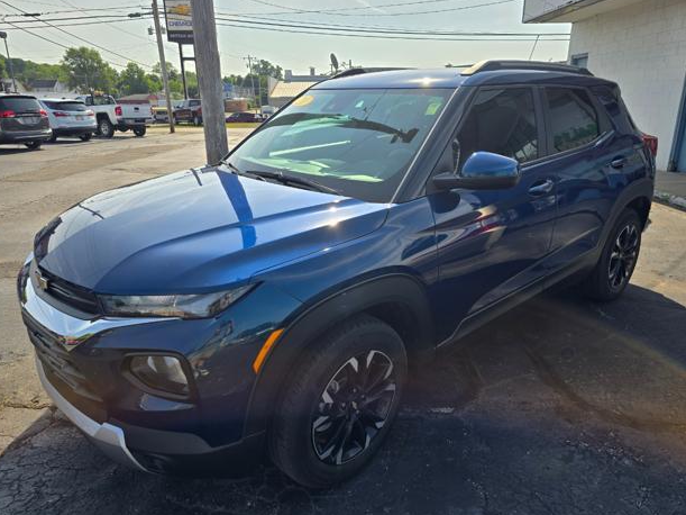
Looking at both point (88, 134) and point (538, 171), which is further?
point (88, 134)

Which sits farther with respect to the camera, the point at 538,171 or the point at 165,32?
the point at 165,32

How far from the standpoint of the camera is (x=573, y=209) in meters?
3.32

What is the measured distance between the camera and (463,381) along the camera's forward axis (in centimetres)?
313

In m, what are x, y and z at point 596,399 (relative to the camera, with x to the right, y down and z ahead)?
(1.51, 0.85, 2.96)

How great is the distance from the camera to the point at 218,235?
79.3 inches

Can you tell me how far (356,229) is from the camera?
6.95 feet

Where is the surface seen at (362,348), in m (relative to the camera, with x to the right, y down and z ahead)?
(0.08, 0.39, 2.13)

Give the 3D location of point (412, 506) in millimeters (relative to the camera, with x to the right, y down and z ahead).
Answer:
(304, 1087, 2176)

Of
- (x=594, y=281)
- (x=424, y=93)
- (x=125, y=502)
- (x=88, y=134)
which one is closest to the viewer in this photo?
(x=125, y=502)

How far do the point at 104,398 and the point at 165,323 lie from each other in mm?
381

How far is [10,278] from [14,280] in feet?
0.31

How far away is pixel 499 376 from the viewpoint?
3.21 m

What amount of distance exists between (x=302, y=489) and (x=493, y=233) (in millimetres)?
1604

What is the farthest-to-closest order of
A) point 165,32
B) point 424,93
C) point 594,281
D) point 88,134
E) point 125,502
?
point 165,32 > point 88,134 > point 594,281 > point 424,93 > point 125,502

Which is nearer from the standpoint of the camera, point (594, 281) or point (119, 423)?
point (119, 423)

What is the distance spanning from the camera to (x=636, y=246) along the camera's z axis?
14.2ft

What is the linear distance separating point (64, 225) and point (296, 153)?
1304 millimetres

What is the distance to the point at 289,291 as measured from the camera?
1.84 m

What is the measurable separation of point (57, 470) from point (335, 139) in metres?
2.22

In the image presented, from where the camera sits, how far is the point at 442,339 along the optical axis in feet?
8.58

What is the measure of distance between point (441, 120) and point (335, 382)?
4.74 feet

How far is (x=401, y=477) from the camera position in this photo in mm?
2342
